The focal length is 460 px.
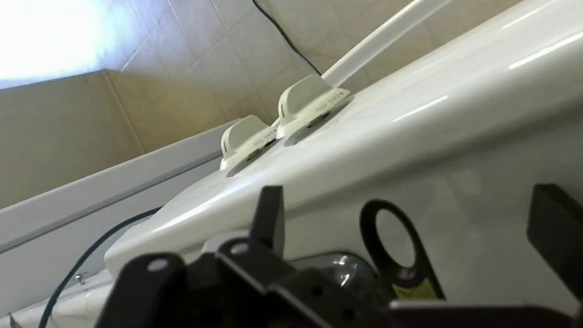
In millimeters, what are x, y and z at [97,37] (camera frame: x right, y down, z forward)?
(-1009, -661, 2449)

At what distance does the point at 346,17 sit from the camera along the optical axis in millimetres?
1334

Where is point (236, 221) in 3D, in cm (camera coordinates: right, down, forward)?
(-3.3, 3.5, 28.6)

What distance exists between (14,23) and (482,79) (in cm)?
364.6

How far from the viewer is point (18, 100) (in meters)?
2.240

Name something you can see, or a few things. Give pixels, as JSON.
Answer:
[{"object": "black ring-ended handle", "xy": [420, 284]}]

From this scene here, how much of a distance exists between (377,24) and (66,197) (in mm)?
954

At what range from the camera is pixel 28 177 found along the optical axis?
7.097 feet

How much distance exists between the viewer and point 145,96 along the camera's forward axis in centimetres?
231.7

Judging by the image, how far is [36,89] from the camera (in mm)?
2305

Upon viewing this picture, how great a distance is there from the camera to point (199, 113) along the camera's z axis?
204.5 centimetres

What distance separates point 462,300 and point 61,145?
241.1 centimetres

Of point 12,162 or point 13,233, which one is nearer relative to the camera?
point 13,233

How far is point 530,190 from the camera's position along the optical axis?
6.33 inches

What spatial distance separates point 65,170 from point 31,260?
123.6 centimetres

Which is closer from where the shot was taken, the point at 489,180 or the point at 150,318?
the point at 150,318

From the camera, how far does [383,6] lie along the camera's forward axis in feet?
4.060

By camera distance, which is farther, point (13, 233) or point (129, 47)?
point (129, 47)
